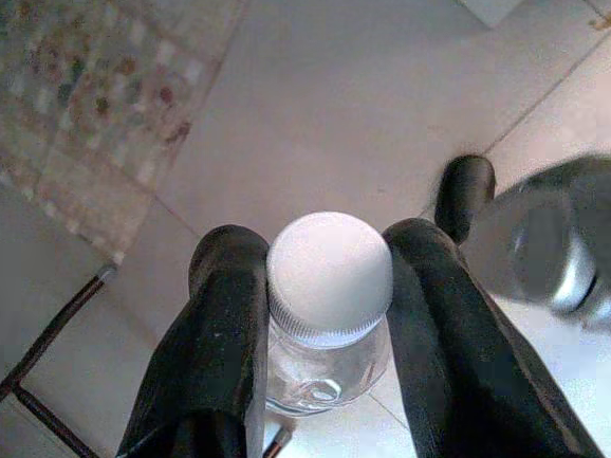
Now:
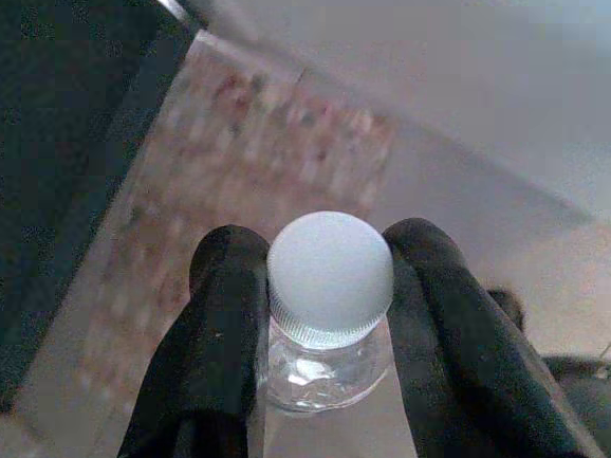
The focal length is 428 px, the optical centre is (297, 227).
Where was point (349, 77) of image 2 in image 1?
out of view
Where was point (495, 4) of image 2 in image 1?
out of view
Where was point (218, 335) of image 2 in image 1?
on the gripper
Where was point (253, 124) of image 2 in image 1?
out of view
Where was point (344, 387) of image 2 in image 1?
moved
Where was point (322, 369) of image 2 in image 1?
moved
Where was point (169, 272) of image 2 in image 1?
[45, 35]
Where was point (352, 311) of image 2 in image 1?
moved
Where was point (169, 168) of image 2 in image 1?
out of view
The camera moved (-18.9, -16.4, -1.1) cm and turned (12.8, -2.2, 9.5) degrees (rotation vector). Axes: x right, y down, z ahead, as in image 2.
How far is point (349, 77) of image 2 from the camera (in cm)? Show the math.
In image 1: out of view, so can't triangulate
Depth by eye ≈ 66.0 cm
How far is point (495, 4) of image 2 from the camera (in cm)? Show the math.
In image 1: out of view, so can't triangulate
Depth by eye ≈ 32.2 cm
